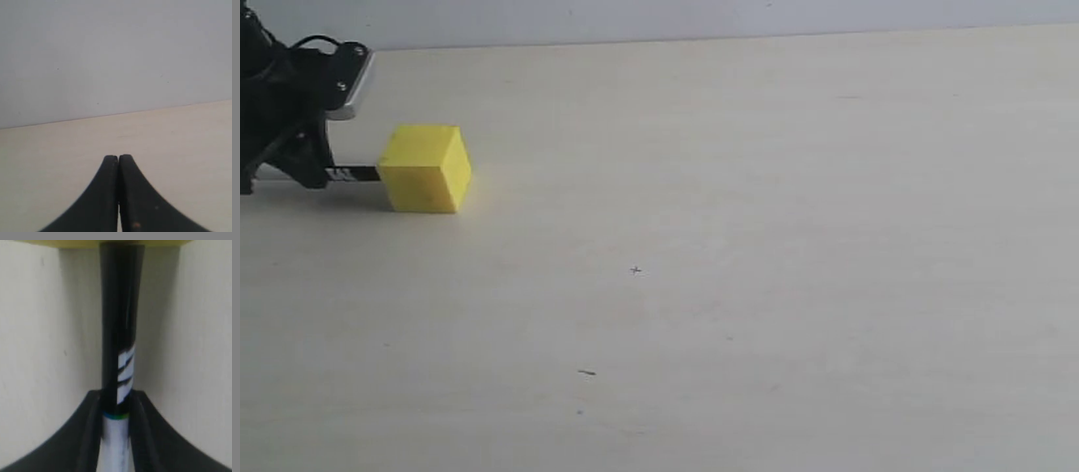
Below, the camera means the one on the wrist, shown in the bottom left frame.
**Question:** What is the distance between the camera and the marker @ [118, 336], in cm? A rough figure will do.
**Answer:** 9 cm.

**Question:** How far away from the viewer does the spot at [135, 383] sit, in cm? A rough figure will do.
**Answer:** 14 cm.

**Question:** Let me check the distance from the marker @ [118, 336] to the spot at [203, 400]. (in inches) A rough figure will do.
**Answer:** 3 in.

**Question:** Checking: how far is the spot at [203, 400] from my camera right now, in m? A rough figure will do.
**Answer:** 0.14 m.

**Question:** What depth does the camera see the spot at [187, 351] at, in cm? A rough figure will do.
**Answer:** 13 cm.

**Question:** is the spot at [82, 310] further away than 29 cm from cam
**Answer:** No.

